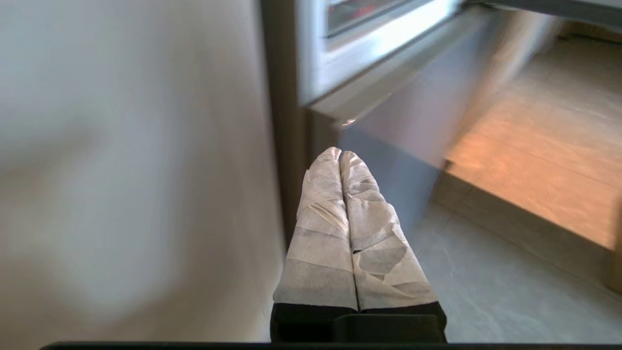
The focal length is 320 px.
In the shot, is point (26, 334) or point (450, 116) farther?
point (450, 116)

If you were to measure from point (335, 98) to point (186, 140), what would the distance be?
191 millimetres

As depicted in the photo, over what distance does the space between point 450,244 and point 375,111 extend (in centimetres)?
94.5

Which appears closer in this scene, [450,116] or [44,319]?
[44,319]

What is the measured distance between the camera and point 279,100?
0.40 metres

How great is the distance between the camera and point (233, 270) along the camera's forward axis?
49.2cm

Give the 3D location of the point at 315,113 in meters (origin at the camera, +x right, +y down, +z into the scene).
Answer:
(0.008, -0.079, 0.390)

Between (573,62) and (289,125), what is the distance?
8.579 feet

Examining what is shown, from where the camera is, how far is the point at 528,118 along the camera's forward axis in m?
1.72

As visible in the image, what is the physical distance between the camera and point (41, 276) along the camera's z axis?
0.860 feet

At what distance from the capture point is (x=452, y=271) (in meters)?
1.10

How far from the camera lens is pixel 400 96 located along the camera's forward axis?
0.46 metres

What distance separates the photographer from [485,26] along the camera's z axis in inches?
25.78

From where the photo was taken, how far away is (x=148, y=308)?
0.38m

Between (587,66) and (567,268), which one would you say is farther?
(587,66)

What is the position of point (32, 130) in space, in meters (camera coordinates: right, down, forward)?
(-0.182, -0.031, 0.210)

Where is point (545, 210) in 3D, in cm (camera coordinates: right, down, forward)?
(96.2, 13.5, 128.9)

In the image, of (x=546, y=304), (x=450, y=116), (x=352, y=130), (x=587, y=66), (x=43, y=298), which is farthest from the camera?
(x=587, y=66)

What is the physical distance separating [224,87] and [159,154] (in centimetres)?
8.8

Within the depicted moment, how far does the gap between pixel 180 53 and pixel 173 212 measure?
0.16 meters

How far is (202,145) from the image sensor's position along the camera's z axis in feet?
1.07

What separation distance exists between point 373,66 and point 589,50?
108.30 inches

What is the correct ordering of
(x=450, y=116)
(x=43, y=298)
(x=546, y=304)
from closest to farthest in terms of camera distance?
1. (x=43, y=298)
2. (x=450, y=116)
3. (x=546, y=304)
